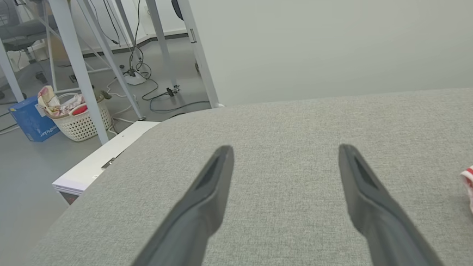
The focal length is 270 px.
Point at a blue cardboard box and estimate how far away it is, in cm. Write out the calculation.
Position in the image: (37, 124)
Edges: (22, 101), (46, 138)
Size in pixels = √((46 − 22)² + (138 − 101)²) = 44 px
Actual size ≈ 22.6 cm
Distance from the camera = focal length × actual size / size in pixels = 270 × 22.6 / 44 = 138.7 cm
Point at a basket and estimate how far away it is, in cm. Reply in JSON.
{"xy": [75, 126], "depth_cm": 133.0}
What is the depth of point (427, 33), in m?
0.556
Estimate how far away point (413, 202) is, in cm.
23.6
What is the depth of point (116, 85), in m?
1.981
